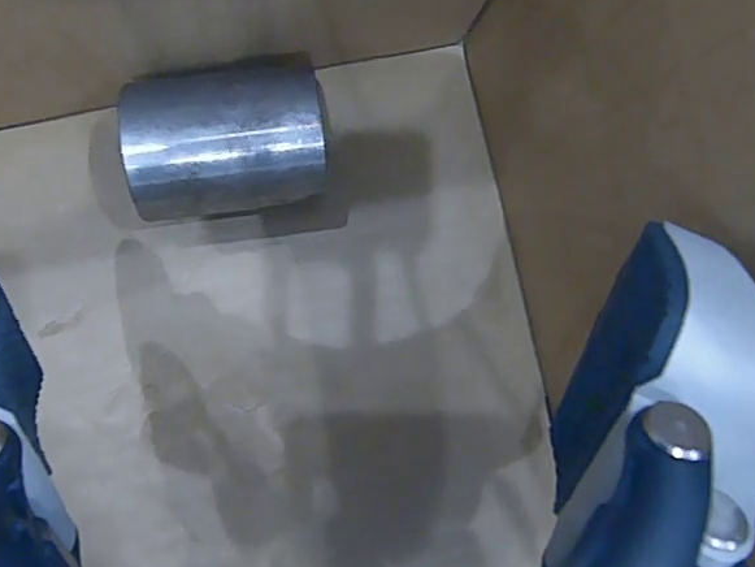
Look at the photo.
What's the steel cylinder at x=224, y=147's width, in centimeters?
Approximately 5.2 cm.
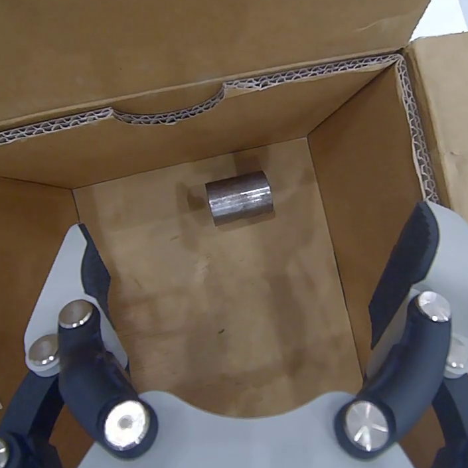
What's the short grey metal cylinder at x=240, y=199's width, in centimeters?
Approximately 3.7 cm.
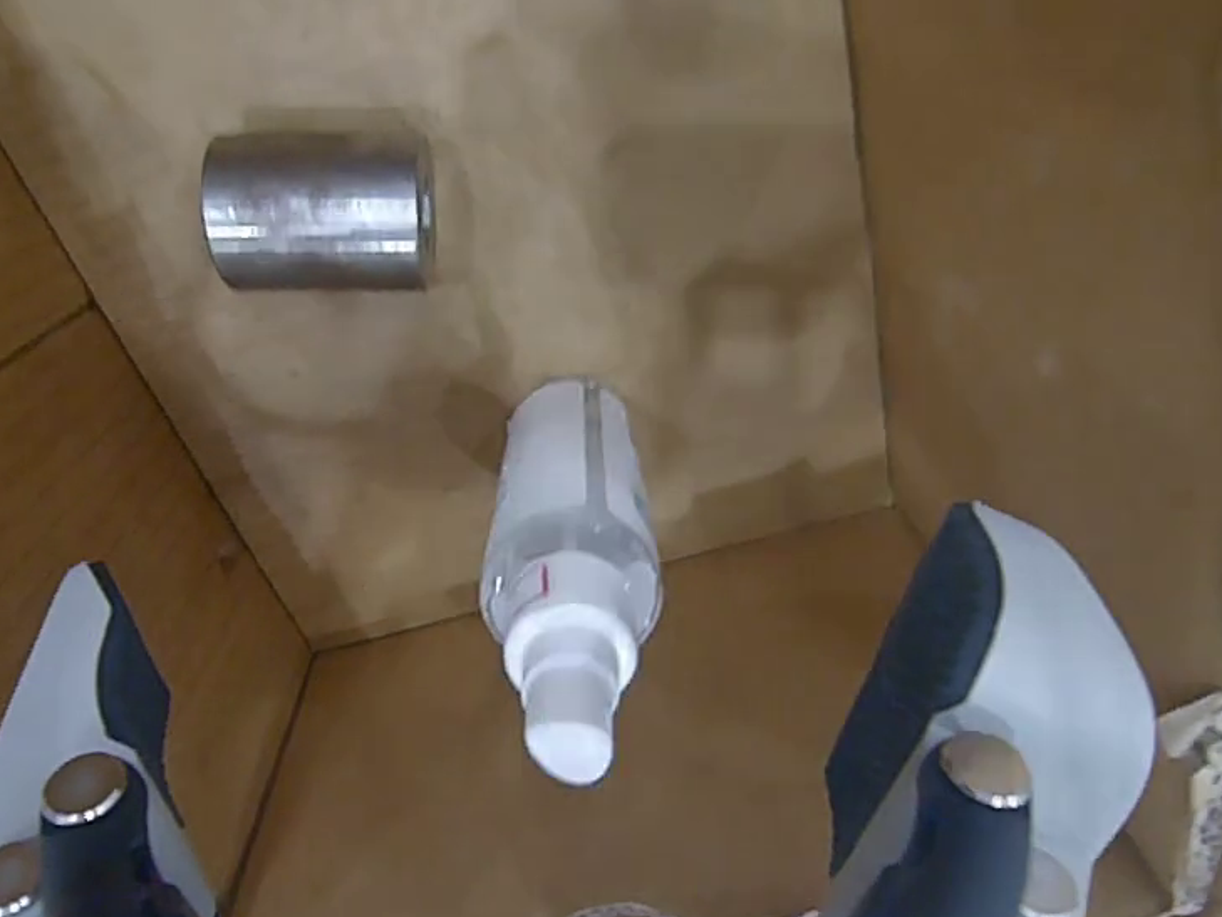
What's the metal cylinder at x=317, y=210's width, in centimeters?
Approximately 3.9 cm.
